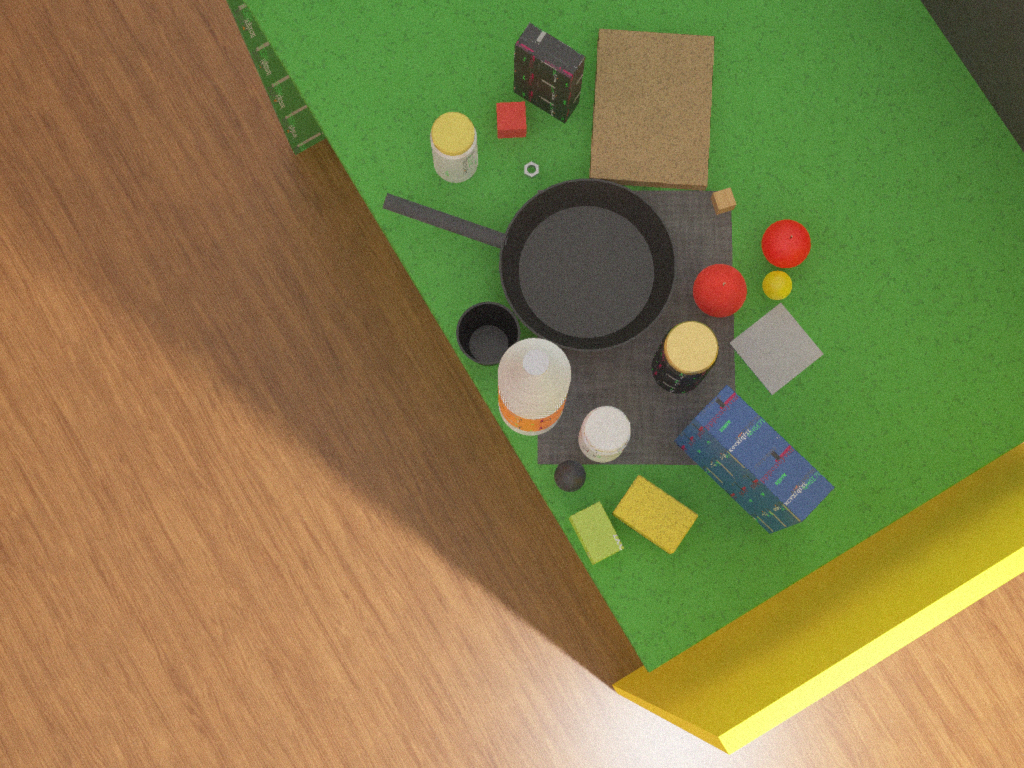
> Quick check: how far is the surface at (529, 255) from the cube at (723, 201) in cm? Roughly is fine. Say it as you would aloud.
Twenty-eight centimetres
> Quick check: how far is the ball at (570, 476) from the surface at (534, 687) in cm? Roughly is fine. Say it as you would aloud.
One hundred three centimetres
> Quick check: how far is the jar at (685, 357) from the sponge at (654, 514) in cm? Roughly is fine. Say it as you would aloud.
Twenty-two centimetres
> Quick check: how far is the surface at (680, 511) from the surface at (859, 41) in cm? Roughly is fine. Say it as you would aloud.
Seventy-two centimetres
